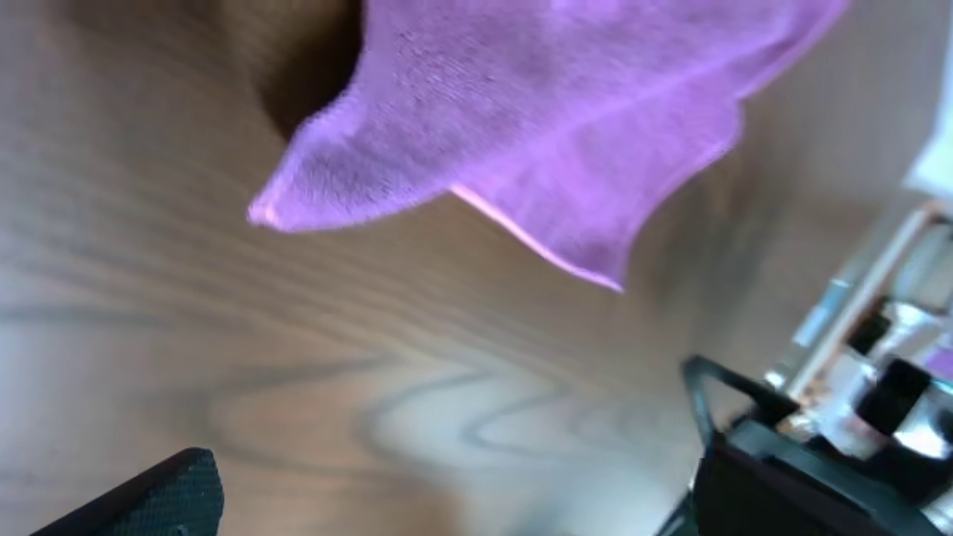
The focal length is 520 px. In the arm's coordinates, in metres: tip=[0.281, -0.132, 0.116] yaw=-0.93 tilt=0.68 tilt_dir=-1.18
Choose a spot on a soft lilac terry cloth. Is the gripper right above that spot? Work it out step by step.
Soft lilac terry cloth: pixel (548, 105)
Going straight down, the gripper lands at: (218, 214)
Error right in the image: about 0.131 m
Error up in the image: about 0.022 m
Image right, in the arm's axes = (cos(yaw), sin(yaw)) = (cos(-0.93), sin(-0.93)) = (0.598, -0.802)
Image up, in the arm's axes = (-sin(yaw), cos(yaw)) = (0.802, 0.598)
Move = error right * image right + error up * image up = 0.131 * (0.598, -0.802) + 0.022 * (0.802, 0.598) = (0.096, -0.092) m
New position = tip + move = (0.281, -0.132) + (0.096, -0.092) = (0.377, -0.224) m
Length of the move = sqrt(0.096^2 + (-0.092)^2) = 0.133 m
Lined up (within 0.02 m)? 0.133 >= 0.02, so no
